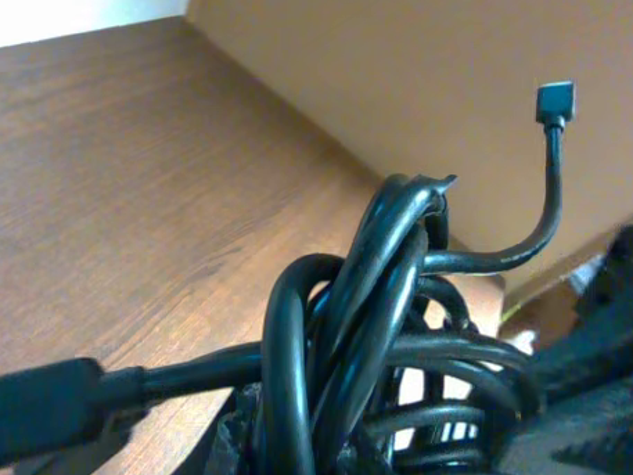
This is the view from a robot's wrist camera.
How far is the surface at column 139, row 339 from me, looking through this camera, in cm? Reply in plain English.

Seen from the camera, the surface at column 139, row 339 lies at a depth of 43.1 cm.

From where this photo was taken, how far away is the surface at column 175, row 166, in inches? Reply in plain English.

Seen from the camera, the surface at column 175, row 166 lies at a depth of 23.7 in.

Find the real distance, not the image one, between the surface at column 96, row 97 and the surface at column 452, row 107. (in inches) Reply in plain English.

Measured in 3D, the distance from the surface at column 96, row 97 to the surface at column 452, row 107 is 21.5 in.

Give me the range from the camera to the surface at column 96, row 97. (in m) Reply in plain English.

In camera coordinates, the surface at column 96, row 97 has a depth of 0.610 m.

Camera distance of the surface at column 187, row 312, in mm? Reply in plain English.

Seen from the camera, the surface at column 187, row 312 lies at a depth of 476 mm.

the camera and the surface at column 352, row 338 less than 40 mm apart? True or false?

false

